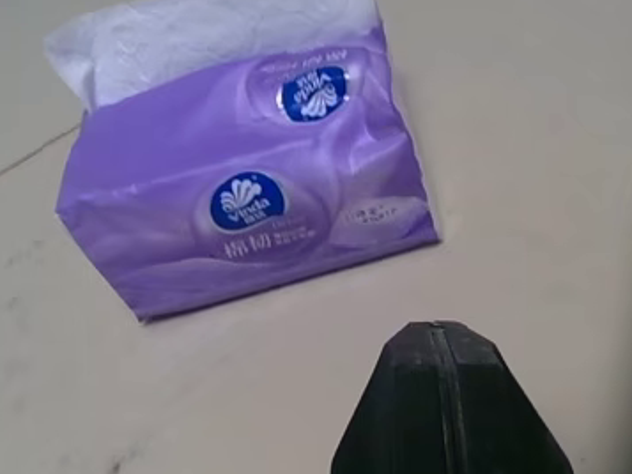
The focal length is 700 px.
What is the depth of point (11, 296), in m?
0.305
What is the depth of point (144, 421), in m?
0.239
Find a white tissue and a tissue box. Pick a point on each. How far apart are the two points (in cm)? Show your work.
White tissue: at (305, 0), depth ≈ 23.0 cm
Tissue box: at (250, 174), depth ≈ 22.0 cm
Offset across the image ≈ 6.2 cm
Depth offset = 23.0 − 22.0 = 1.0 cm
Total distance = √(offset across the image² + depth offset²) = √(6.2² + 1.0²) = 6.3 cm
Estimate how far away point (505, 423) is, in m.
0.090
